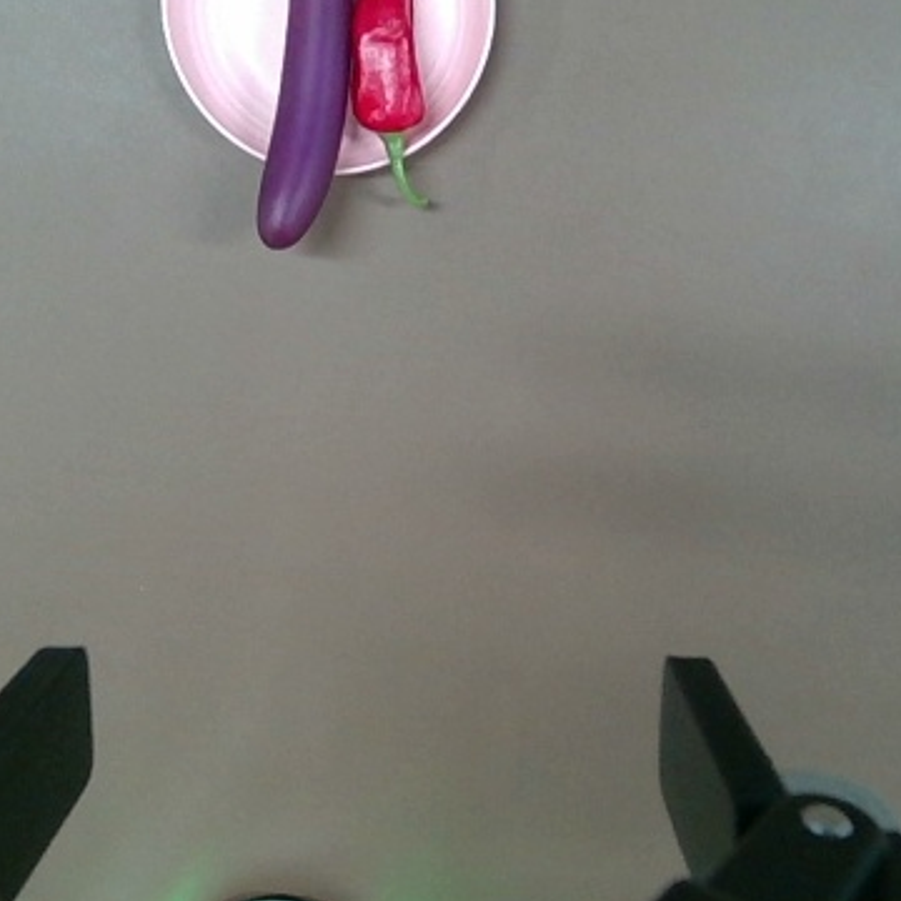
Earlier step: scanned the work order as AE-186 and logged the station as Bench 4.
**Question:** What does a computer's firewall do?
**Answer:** Filters network traffic

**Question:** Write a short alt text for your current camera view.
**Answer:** A purple eggplant and a red pepper lie on a pink plate at the top of a gray surface, with black gripper fingers below.

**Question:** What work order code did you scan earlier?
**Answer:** The work order code I scanned was AE-186.

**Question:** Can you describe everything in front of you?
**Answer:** I see a mostly empty gray surface with a pink plate partly cut off at the top edge. A long purple eggplant and a red pepper lie side by side on the plate, both sticking out past its rim. Two black gripper fingers show at the lower left and lower right.

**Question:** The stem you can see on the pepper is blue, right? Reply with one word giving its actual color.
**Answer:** Green

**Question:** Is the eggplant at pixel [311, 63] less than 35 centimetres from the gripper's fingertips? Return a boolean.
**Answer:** false

